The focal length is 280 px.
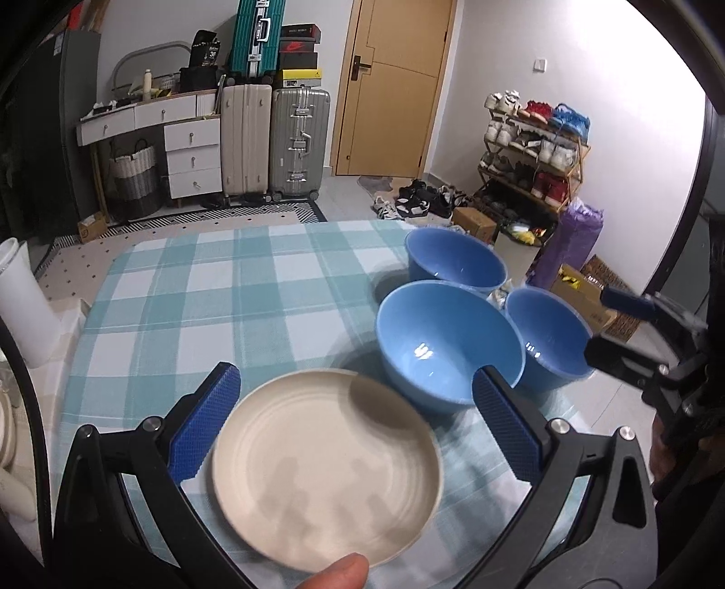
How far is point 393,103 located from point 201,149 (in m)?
1.95

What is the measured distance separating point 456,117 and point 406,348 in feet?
10.11

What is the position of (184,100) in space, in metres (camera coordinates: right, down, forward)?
(-1.142, -1.230, 1.311)

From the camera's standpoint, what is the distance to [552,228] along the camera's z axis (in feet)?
5.23

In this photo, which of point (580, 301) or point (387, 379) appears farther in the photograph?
point (580, 301)

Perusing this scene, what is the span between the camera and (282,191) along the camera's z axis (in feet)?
6.74

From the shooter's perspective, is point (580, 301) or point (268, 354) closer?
point (268, 354)

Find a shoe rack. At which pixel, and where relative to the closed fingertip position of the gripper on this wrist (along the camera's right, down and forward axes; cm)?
[535, 150], offset (125.0, -94.2, 131.3)

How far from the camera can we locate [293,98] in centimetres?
160.4

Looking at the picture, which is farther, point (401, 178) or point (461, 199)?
point (401, 178)

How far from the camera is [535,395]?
369mm

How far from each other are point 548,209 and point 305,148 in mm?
1864

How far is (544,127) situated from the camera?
131.4cm

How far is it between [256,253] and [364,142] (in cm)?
253.4

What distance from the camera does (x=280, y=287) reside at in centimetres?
49.9

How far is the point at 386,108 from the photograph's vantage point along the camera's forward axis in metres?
2.47

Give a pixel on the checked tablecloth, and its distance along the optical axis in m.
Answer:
(218, 308), 0.432 m

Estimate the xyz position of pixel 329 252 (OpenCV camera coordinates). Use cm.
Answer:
(-5.3, -6.7, 61.4)

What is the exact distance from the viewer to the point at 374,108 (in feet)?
7.96
